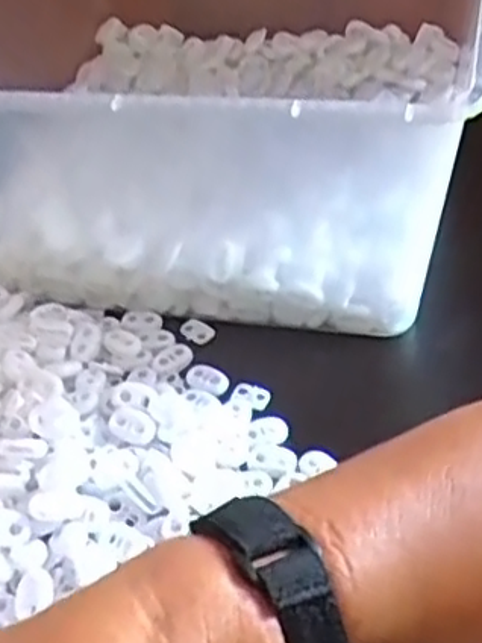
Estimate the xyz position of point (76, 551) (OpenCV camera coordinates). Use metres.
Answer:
(-0.069, 0.097, 0.359)

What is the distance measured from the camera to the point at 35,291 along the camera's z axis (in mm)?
485

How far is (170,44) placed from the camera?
0.62m

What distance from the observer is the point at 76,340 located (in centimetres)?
44.5

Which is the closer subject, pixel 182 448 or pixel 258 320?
pixel 182 448

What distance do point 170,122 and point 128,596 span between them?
0.685 feet

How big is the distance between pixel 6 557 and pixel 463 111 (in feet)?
0.84

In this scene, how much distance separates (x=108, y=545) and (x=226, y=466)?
0.06m

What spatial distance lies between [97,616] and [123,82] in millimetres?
433

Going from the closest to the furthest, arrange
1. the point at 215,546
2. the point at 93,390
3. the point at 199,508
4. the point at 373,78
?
the point at 215,546 → the point at 199,508 → the point at 93,390 → the point at 373,78

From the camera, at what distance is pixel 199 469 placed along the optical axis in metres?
0.39

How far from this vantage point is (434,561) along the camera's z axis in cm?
27.3

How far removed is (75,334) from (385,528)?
0.23m

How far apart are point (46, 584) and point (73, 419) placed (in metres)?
0.08

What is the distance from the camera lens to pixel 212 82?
23.01 inches

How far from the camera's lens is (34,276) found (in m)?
0.48

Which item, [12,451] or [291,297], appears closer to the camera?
[12,451]

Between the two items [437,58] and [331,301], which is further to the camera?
[437,58]

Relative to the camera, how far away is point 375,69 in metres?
0.56

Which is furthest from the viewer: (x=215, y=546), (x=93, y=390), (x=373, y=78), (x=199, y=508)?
(x=373, y=78)

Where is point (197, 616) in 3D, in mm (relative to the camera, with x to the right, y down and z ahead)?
(-13, 86, 246)

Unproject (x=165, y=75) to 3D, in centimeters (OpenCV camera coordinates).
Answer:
(-5.1, -16.7, 60.0)

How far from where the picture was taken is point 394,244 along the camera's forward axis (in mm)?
449
